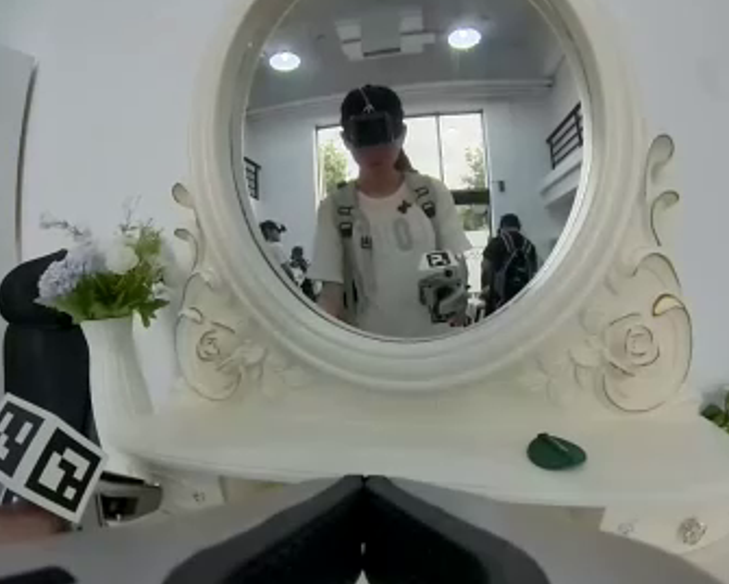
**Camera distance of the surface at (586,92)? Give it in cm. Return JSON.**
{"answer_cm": 31.2}

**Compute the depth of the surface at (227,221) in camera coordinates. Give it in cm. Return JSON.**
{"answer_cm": 39.4}

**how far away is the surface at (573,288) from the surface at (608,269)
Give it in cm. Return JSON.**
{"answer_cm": 4.4}

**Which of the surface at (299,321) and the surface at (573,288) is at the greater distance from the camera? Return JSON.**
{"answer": "surface at (299,321)"}

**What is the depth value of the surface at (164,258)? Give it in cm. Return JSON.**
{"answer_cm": 41.9}

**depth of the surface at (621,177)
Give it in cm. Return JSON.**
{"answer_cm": 28.2}

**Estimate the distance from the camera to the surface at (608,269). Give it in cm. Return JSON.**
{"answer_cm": 29.3}

